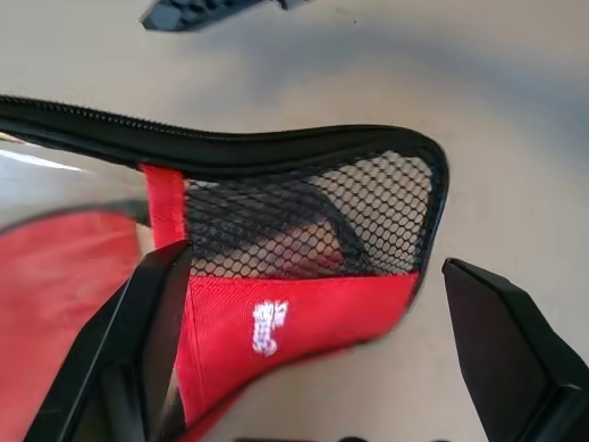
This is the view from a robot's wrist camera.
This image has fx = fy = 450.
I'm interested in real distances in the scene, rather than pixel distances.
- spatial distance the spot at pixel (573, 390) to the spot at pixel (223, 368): 0.178 m.
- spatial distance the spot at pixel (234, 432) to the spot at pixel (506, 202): 0.228 m.
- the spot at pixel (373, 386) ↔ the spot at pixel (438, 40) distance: 0.298 m.
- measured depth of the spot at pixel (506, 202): 0.307 m.
